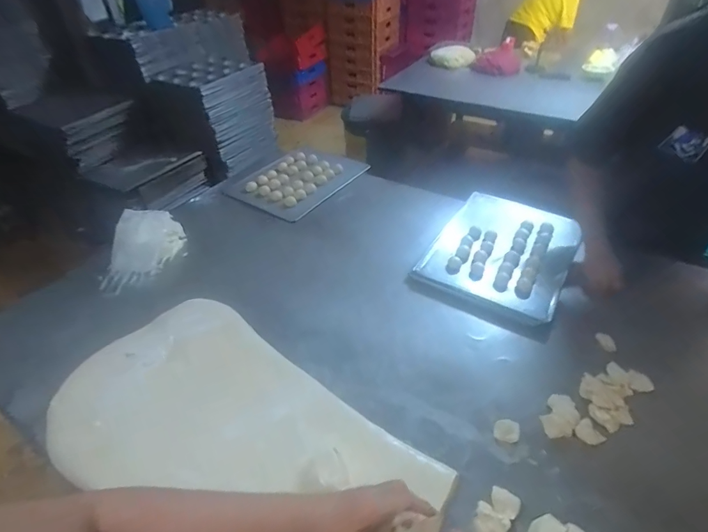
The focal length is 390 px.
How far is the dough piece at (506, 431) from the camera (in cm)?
70.1
